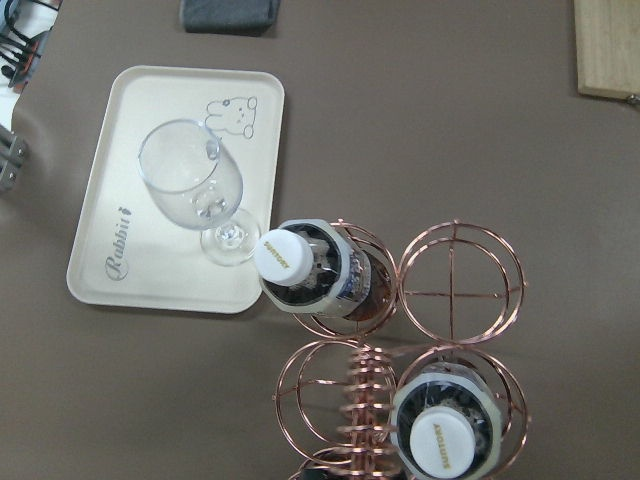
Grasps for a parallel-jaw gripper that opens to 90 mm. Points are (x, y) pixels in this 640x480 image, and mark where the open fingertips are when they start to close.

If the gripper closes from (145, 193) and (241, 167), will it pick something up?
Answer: Yes

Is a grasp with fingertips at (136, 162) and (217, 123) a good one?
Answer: Yes

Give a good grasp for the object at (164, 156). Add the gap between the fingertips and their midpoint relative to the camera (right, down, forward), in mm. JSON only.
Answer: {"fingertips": [[150, 206], [232, 150]], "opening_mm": 90, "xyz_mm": [-117, -59, 426]}

